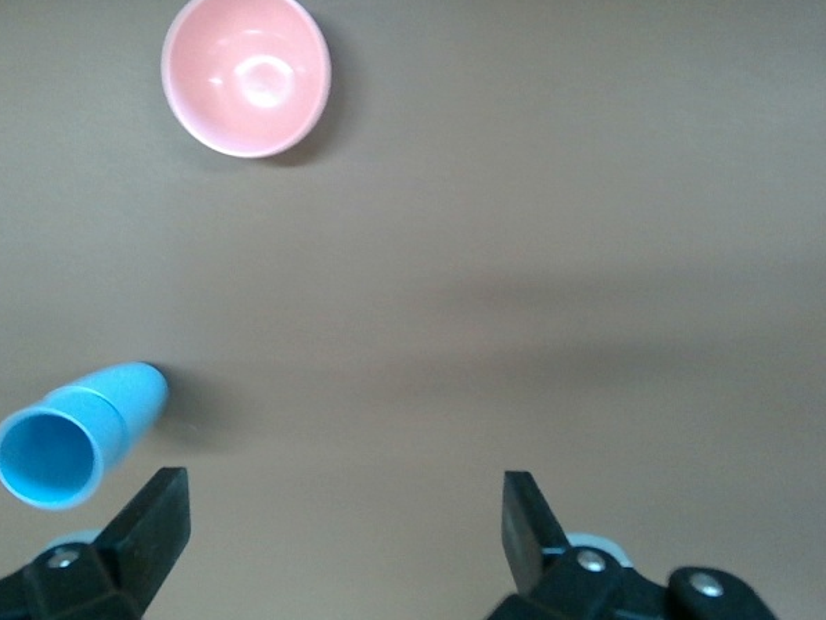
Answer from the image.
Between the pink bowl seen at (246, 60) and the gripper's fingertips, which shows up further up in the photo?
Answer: The pink bowl seen at (246, 60)
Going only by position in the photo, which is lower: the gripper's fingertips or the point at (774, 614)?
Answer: The point at (774, 614)
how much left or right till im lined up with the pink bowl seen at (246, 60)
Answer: Left 0.11 m
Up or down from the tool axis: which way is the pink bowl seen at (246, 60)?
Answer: Up
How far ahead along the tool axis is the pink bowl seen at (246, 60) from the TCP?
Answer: 0.33 m
